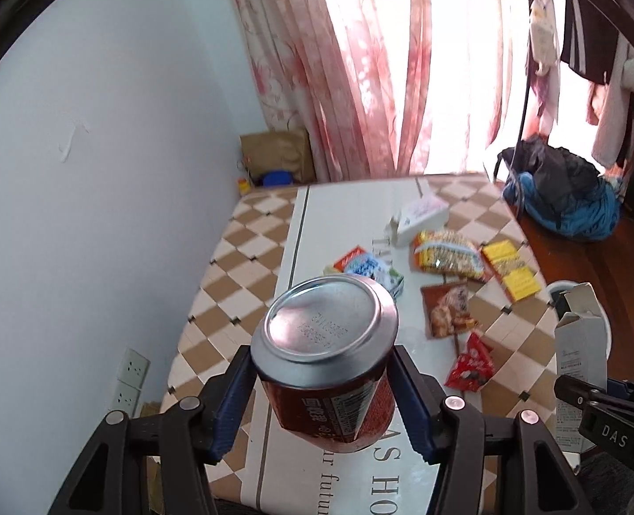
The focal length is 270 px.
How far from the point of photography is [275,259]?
0.443m

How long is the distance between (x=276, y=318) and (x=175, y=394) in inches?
12.46

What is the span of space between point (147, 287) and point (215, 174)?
53.7cm

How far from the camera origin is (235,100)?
103.0 centimetres

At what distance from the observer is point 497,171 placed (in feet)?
3.531

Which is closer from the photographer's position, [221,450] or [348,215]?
[221,450]

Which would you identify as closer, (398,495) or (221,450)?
(221,450)

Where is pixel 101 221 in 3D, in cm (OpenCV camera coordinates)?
(-52.3, -10.0, 49.8)

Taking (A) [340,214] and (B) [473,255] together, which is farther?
(A) [340,214]

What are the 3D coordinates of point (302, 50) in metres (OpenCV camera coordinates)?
(-0.048, -0.673, 0.685)

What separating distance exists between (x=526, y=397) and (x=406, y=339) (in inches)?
6.95

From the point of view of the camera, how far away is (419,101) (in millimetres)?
819

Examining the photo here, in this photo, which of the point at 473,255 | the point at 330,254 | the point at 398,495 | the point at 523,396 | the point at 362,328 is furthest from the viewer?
the point at 330,254

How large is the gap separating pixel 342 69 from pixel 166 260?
0.812 metres

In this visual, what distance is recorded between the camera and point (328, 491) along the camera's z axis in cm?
20.2

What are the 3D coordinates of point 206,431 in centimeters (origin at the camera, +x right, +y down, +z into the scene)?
(-3.2, 5.0, 6.1)

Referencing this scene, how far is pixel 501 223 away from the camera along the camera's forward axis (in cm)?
39.1

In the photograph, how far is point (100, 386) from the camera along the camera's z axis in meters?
0.432

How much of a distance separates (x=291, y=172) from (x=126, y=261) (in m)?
0.814

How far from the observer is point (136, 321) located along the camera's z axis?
0.594 meters

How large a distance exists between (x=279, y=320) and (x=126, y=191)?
708 mm

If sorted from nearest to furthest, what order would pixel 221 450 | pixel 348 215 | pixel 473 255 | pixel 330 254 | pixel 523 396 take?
pixel 221 450, pixel 523 396, pixel 473 255, pixel 330 254, pixel 348 215

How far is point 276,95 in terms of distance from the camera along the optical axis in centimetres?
100.4
